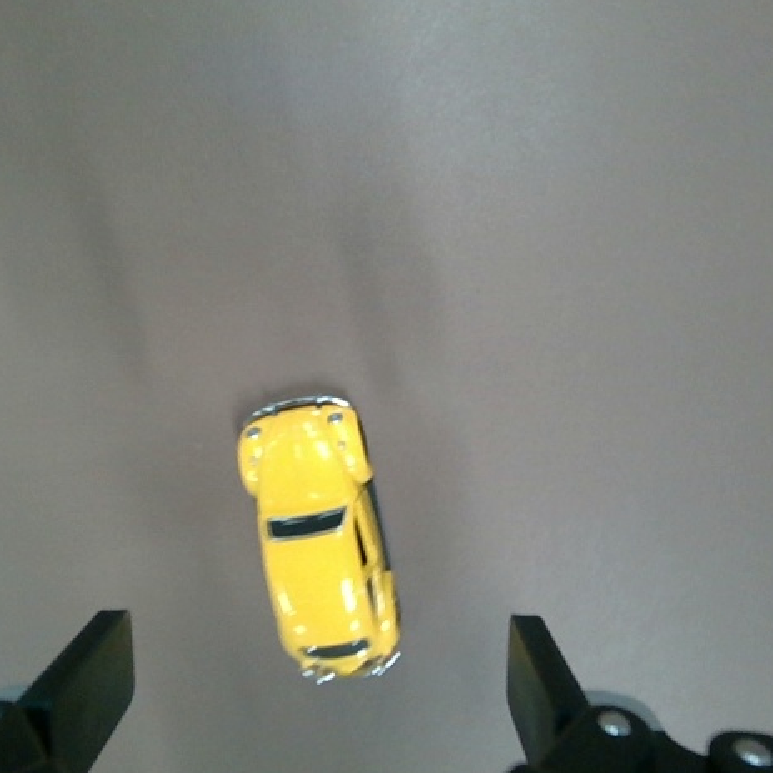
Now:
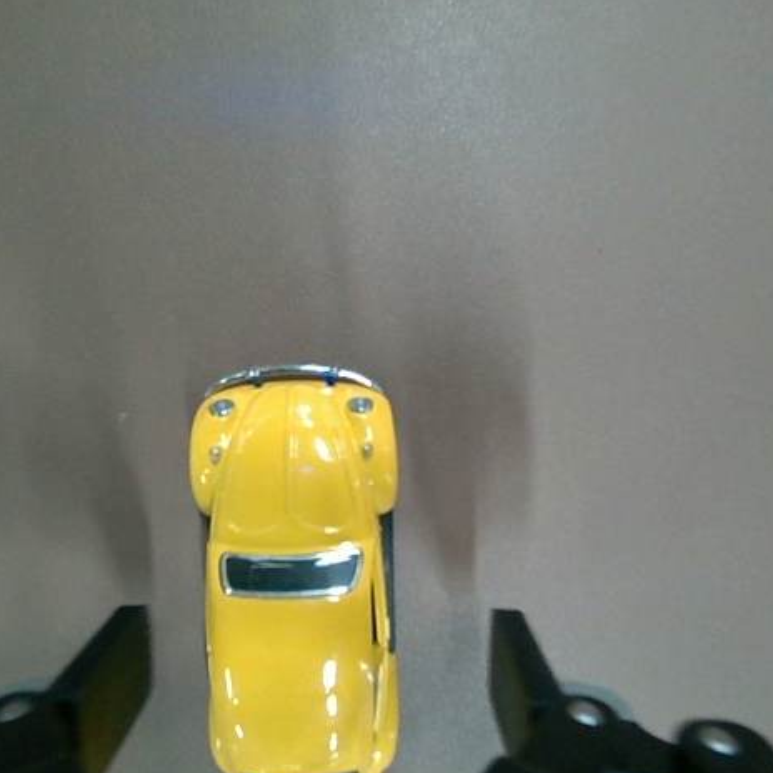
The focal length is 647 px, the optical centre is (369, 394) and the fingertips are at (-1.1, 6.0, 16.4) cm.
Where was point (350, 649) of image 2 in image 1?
[347, 564]
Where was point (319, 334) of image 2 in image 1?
[307, 376]
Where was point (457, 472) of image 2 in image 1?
[409, 449]
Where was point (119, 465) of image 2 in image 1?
[194, 474]
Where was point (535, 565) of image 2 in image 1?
[468, 501]
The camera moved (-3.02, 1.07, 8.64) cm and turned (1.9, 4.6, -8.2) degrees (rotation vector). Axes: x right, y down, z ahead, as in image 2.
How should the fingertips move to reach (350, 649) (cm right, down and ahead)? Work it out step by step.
Match in image 1: (347, 564)
Lens distortion: small
With the camera's turn undone = (347, 564) rotated by (-1.9, -4.6, 8.2) degrees = (268, 580)
Shift in x = 268 - 350 = -82 px
Pixels from centre = 268 - 369 = -101 px
Depth = (focal length * move right - pixels from centre * move ahead) / shift = (647 * (-3.02) - (-101) * 8.64) / (-82) = (-1953.94 - (-872.64)) / (-82) = -1081.3 / (-82) = 13.2 cm
Right of the camera = (x - centre x) * depth / focal length = (350 - 369) * 13.2 / 647 = -0.4 cm
Down from the camera = (y - centre y) * depth / focal length = (649 - 394) * 13.2 / 647 = 5.2 cm
From the fingertips = (right, down, depth) - fingertips = (-0.4, 5.2, 13.2) - (-1.1, 6.0, 16.4) = (0.7, -0.8, -3.2) cm
Between the fingers? maybe
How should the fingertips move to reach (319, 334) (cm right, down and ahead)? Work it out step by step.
Match in image 1: (307, 376)
Lens distortion: small
With the camera's turn undone = (307, 376) rotated by (-1.9, -4.6, 8.2) degrees = (256, 385)
Shift in x = 256 - 319 = -63 px
Pixels from centre = 256 - 369 = -113 px
Depth = (focal length * move right - pixels from centre * move ahead) / shift = (647 * (-3.02) - (-113) * 8.64) / (-63) = (-1953.94 - (-976.32)) / (-63) = -977.62 / (-63) = 15.5 cm
Right of the camera = (x - centre x) * depth / focal length = (319 - 369) * 15.5 / 647 = -1.2 cm
Down from the camera = (y - centre y) * depth / focal length = (334 - 394) * 15.5 / 647 = -1.4 cm
From the fingertips = (right, down, depth) - fingertips = (-1.2, -1.4, 15.5) - (-1.1, 6.0, 16.4) = (-0.1, -7.4, -0.9) cm
Between the fingers? no
